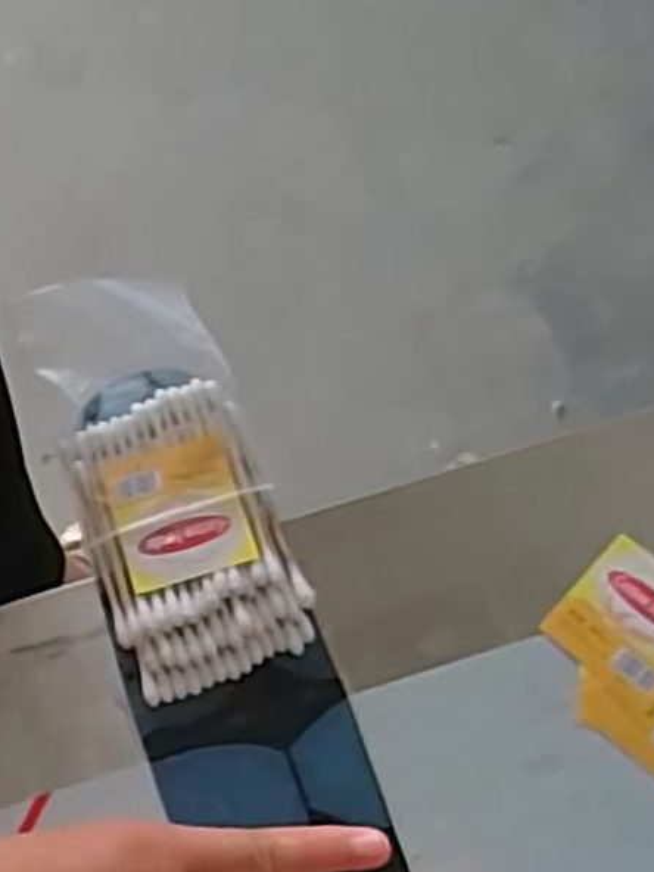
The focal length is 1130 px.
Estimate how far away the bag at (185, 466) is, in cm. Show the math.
Edges: (88, 279), (237, 682)
Real size ≈ 13.6 cm
Size in pixels = √((237 − 88)² + (682 − 279)²) = 430 px
Depth = focal length × real size / size in pixels = 1130 × 13.6 / 430 = 35.7 cm
